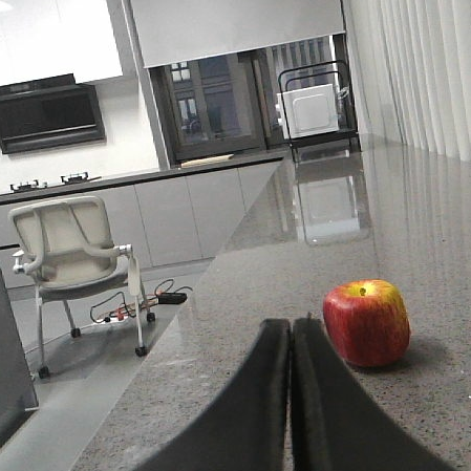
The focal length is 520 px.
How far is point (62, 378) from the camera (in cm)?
258.5
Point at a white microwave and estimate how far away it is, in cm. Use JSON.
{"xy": [308, 109], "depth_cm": 269.5}
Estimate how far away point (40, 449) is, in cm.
197.4
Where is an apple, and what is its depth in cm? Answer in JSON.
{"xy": [366, 322], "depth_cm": 40.8}
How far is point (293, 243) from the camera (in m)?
0.929
